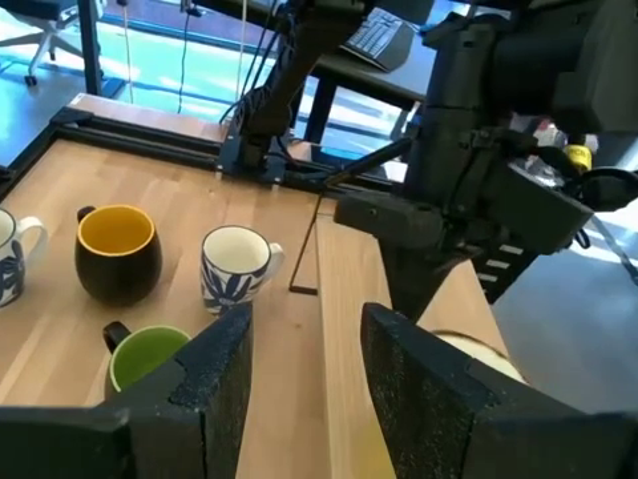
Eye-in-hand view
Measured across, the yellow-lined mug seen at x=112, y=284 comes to 9.9 cm.
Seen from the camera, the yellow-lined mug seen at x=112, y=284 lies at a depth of 51.4 cm.
